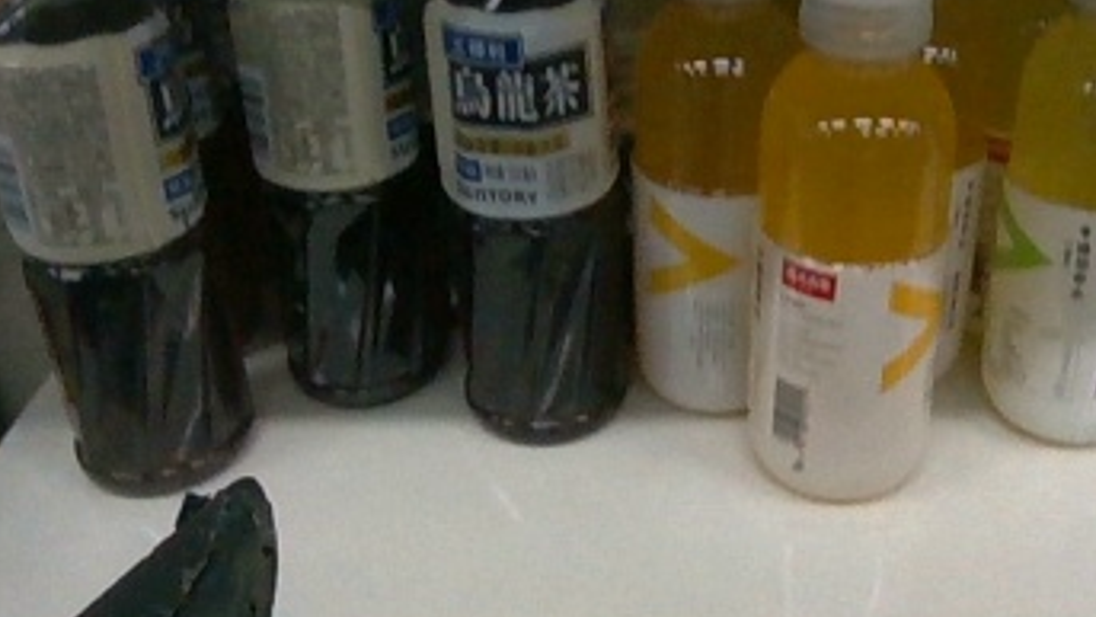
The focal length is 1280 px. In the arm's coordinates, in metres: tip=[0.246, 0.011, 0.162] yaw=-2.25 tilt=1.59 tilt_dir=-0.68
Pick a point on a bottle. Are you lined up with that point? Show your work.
Bottle: at (861, 126)
Where the gripper would land if lowered vertically: below the image
Gap right in the image: about 0.043 m
Gap up in the image: about 0.281 m
Image right, in the arm's axes = (cos(yaw), sin(yaw)) = (cos(-2.25), sin(-2.25)) = (-0.628, -0.778)
Image up, in the arm's axes = (-sin(yaw), cos(yaw)) = (0.778, -0.628)
Move = gap right * image right + gap up * image up = 0.043 * (-0.628, -0.778) + 0.281 * (0.778, -0.628) = (0.192, -0.210) m
New position = tip + move = (0.246, 0.011) + (0.192, -0.210) = (0.438, -0.199) m
Length of the move = sqrt(0.192^2 + (-0.210)^2) = 0.285 m
Lined up (within 0.02 m)? 0.285 >= 0.02, so no
